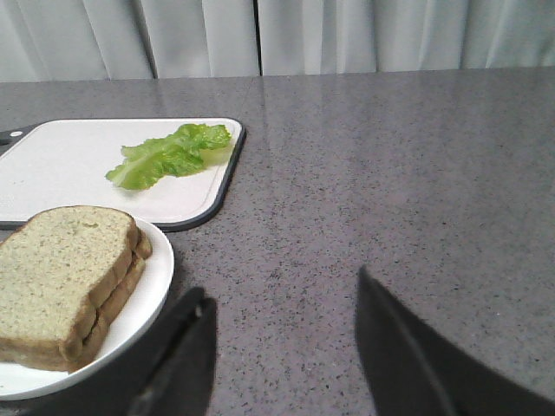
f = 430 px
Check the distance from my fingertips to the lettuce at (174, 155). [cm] 40.1 cm
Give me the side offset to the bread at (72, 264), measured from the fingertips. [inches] 6.2 in to the left
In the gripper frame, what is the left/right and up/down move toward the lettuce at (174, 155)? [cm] 12.1 cm to the left / 5.6 cm down
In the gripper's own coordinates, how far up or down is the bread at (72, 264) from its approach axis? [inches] 3.6 in down
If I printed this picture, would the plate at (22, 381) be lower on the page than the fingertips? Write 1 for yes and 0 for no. 1
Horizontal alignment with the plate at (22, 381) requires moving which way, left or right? left
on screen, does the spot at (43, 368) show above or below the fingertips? below
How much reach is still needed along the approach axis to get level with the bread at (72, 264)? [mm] 189 mm
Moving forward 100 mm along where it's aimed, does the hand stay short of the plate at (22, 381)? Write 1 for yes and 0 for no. 1
